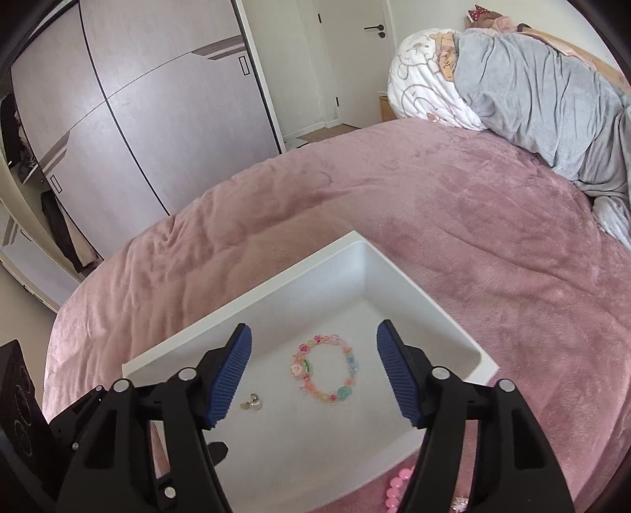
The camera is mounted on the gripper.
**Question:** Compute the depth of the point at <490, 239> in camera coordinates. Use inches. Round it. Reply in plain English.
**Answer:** The point at <490, 239> is at a depth of 13 in.

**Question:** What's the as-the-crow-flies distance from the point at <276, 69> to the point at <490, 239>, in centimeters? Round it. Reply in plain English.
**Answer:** Taking depth into account, the point at <276, 69> and the point at <490, 239> are 219 cm apart.

